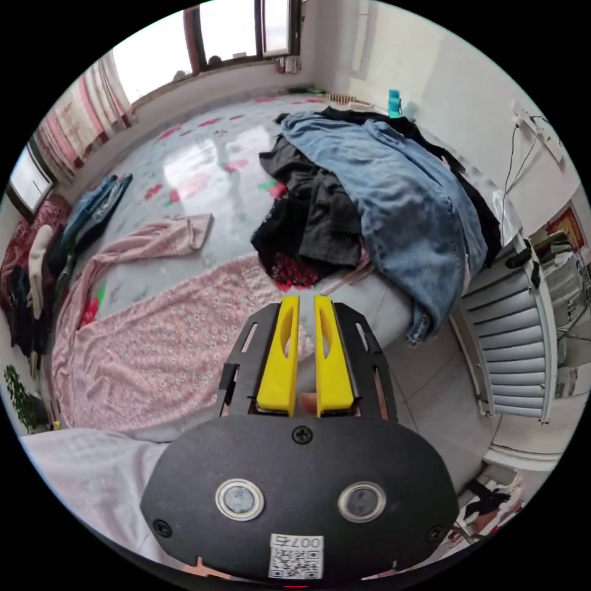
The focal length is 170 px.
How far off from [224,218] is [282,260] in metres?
0.185

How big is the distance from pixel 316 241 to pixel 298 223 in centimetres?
5.9

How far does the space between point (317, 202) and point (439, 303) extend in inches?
11.94

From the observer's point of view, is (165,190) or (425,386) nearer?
(165,190)

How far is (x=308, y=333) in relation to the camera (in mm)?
271

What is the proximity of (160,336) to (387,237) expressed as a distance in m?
0.455

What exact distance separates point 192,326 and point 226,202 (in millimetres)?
306

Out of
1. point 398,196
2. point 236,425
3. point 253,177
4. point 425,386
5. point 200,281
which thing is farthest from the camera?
point 425,386

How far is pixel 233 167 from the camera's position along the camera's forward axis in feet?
1.386

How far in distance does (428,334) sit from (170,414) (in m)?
0.526

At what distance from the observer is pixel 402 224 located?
0.826ft

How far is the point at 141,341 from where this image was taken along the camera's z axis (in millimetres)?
270

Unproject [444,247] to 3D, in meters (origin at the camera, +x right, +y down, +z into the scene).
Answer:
(0.294, -0.104, 0.254)

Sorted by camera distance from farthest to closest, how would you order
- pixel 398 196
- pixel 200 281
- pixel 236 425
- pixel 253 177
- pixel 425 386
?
pixel 425 386 → pixel 253 177 → pixel 200 281 → pixel 398 196 → pixel 236 425

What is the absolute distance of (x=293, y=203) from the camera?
319mm

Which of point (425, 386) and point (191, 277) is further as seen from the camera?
point (425, 386)

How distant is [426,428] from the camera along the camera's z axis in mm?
934

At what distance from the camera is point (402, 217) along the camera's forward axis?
247mm

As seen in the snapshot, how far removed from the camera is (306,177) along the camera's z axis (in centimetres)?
32.5

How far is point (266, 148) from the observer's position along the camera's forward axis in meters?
0.452

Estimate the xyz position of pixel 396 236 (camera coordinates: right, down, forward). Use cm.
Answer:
(17.7, -11.3, 25.8)

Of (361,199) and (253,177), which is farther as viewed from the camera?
(253,177)

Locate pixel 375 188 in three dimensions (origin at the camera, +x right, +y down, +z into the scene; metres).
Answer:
(0.146, -0.204, 0.254)
